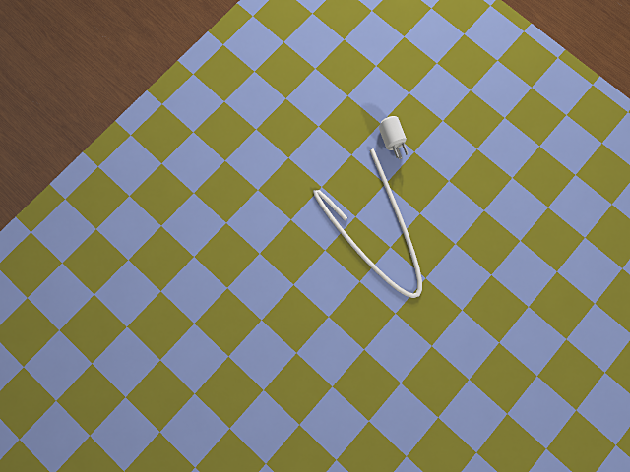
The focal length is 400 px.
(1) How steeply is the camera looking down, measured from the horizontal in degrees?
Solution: 82
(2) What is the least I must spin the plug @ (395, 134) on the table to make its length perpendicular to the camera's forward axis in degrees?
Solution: 71
